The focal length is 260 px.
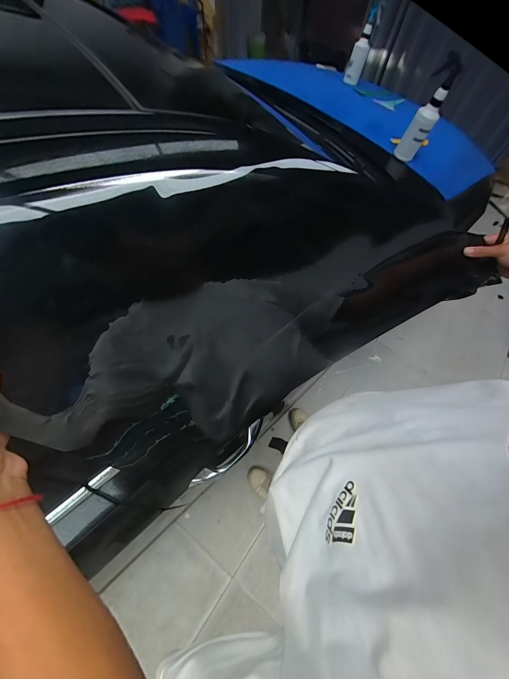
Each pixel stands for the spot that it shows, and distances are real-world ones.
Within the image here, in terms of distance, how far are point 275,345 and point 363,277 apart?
38.8cm

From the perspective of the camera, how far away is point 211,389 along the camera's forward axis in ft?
2.08

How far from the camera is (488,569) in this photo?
0.13 m

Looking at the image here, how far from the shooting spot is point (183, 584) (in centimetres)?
112.8

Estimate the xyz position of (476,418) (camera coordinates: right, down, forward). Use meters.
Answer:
(0.191, 0.068, 0.219)

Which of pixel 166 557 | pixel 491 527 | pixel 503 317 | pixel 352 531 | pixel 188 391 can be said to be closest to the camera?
pixel 491 527

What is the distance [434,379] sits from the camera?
170.4 centimetres

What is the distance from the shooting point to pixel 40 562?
0.24m

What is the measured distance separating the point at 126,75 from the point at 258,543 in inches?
78.93

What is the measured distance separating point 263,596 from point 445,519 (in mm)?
1394

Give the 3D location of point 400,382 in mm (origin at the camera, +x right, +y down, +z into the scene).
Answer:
(972, 284, 1702)

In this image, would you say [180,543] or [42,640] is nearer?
[42,640]

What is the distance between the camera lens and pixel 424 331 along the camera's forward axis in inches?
65.11

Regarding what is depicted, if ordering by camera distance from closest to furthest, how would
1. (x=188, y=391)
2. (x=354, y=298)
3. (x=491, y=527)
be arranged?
(x=491, y=527)
(x=188, y=391)
(x=354, y=298)

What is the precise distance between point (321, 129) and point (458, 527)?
139.1cm

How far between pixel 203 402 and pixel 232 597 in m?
1.08

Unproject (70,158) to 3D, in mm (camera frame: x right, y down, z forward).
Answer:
(-209, -206, 291)

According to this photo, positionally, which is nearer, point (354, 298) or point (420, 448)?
point (420, 448)

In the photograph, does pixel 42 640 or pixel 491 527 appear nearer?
pixel 491 527

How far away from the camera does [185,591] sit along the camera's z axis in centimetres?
111.6

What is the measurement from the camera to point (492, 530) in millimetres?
144

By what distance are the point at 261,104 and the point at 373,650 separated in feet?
3.86

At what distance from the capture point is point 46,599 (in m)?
0.22
